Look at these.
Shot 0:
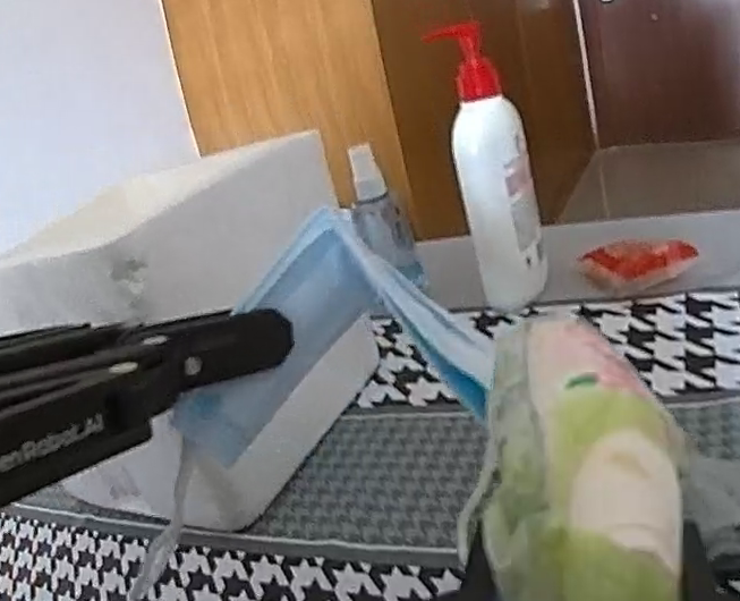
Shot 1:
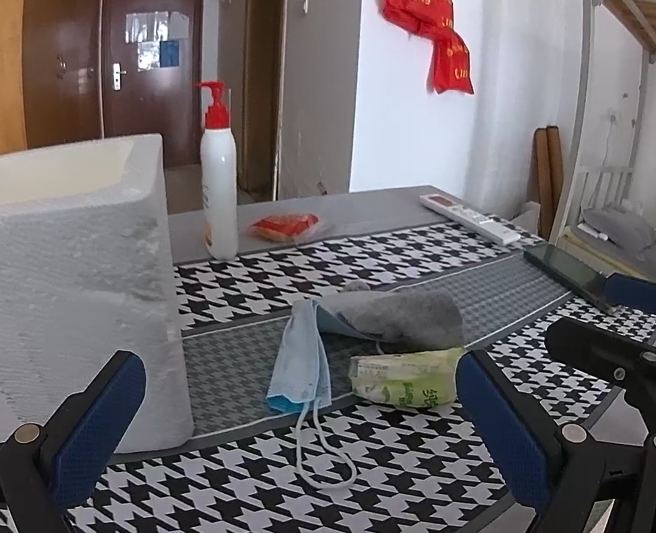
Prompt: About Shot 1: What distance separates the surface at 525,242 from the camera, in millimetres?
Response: It's 540 millimeters away.

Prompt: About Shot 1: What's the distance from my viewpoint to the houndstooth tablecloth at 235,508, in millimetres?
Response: The camera is 175 millimeters from the houndstooth tablecloth at 235,508.

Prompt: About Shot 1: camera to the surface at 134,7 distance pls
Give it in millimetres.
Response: The camera is 2626 millimeters from the surface at 134,7.

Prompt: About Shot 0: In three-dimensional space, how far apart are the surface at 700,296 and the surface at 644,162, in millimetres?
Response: I get 3277 millimeters.

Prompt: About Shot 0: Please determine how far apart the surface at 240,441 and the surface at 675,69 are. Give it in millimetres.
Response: Straight line: 3892 millimeters.

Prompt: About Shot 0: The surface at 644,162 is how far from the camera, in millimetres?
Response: It's roughly 3388 millimeters from the lens.

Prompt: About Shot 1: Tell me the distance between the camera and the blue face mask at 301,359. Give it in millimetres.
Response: Roughly 261 millimeters.

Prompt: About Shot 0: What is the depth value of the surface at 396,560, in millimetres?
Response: Approximately 295 millimeters.

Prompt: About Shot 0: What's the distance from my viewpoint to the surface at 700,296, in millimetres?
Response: It's 422 millimeters away.

